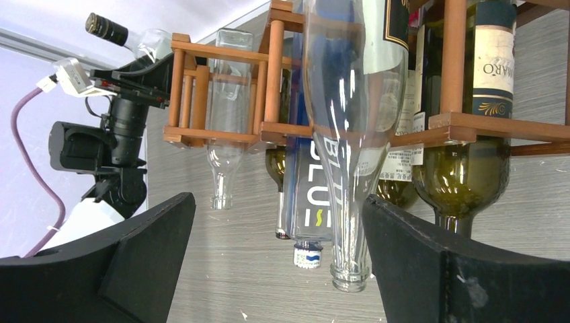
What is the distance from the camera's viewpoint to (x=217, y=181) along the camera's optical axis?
0.417m

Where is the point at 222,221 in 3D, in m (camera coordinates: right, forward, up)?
(-0.127, 0.621, -0.119)

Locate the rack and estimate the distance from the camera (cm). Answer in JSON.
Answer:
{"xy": [269, 128], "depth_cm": 26.1}

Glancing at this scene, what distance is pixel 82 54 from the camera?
2.420 feet

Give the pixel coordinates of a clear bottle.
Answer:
(353, 134)

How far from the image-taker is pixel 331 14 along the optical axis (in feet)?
0.709

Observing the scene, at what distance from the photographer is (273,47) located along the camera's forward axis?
26.9 cm

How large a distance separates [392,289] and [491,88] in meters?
0.192

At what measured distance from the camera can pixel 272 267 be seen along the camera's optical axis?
54.0 centimetres

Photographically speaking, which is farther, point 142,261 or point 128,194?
point 128,194

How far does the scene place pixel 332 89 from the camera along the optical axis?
22.3 cm

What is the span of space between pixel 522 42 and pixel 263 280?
534mm

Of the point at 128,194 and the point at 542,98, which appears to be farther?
the point at 128,194

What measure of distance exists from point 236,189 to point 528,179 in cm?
46.8

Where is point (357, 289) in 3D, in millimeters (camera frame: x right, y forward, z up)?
(61, 235, -101)

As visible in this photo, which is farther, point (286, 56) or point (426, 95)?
point (286, 56)

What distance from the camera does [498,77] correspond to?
0.717 feet

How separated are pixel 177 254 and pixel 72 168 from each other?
0.374 m

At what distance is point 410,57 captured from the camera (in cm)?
25.7
